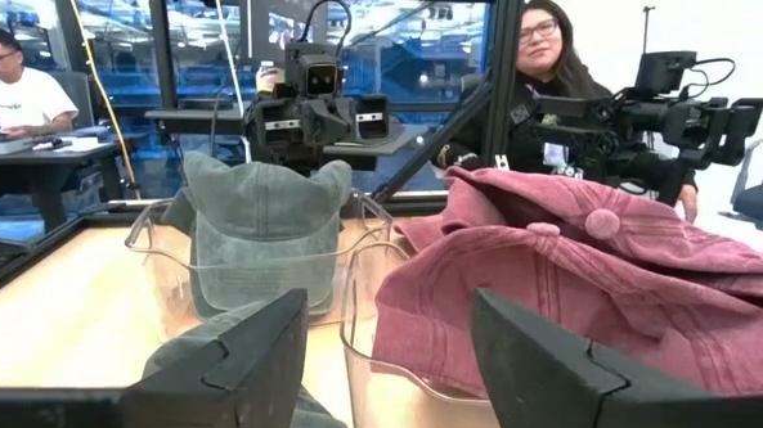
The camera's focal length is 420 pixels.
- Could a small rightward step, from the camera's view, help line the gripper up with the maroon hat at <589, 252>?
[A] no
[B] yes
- [B] yes
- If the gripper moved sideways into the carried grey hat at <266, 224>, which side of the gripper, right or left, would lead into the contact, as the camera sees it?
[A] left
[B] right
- [A] left
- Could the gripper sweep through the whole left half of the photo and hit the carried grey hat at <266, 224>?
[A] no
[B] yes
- [B] yes
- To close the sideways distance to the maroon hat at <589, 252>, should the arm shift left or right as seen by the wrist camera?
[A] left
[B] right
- [B] right
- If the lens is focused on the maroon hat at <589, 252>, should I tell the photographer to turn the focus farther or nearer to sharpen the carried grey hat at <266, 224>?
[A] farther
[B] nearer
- [A] farther
